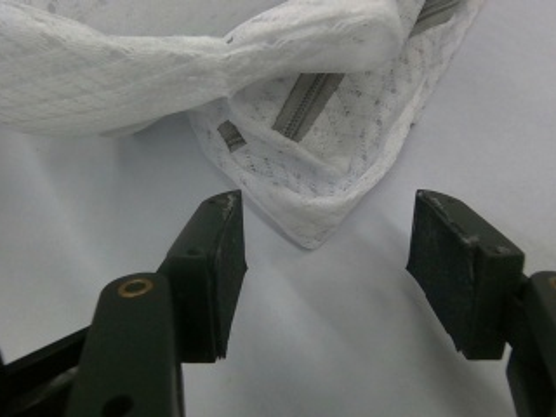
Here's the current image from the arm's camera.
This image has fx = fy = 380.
Check whether the distance from the camera to the grey zipper near <310, 105> exceeds 20 centimetres.
Answer: no
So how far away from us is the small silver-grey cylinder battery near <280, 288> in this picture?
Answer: There isn't a small silver-grey cylinder battery in this view.
Which would the camera see as farther away: the spot at <221, 308> or the bag near <313, 212>?
Answer: the bag near <313, 212>
